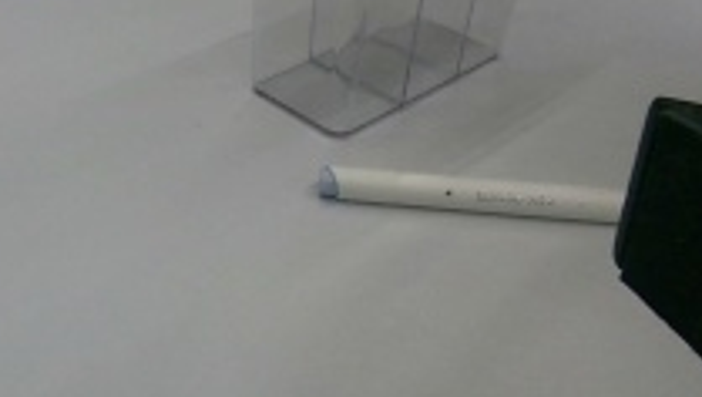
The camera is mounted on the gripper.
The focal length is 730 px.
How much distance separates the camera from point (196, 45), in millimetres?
about 382mm
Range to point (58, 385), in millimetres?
about 206mm
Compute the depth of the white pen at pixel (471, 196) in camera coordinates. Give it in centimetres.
about 28.6cm
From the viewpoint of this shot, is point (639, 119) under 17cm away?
no
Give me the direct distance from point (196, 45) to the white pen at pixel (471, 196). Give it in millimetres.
about 179mm
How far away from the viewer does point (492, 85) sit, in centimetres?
about 37.1cm
